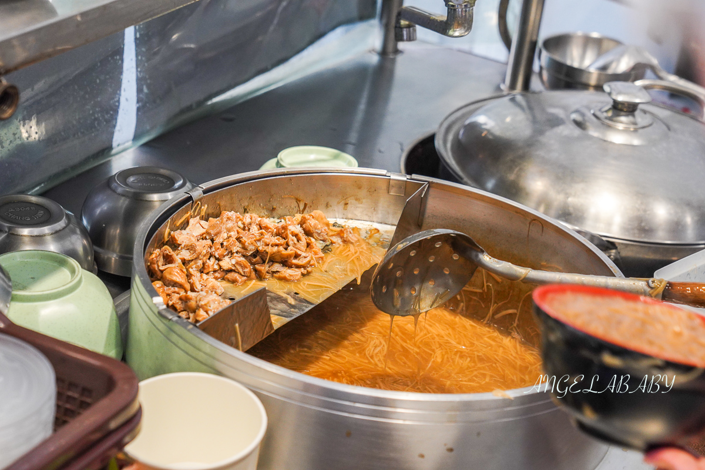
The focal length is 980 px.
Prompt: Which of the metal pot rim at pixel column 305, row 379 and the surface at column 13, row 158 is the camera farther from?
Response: The surface at column 13, row 158.

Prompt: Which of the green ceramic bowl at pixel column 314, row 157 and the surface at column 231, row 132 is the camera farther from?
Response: The surface at column 231, row 132.

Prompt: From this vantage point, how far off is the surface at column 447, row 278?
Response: It's 105.4 cm away.

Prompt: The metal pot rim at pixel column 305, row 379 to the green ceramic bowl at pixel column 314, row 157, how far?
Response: About 49.8 cm, straight-line.

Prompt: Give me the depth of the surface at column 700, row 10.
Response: 177.4 cm or so.

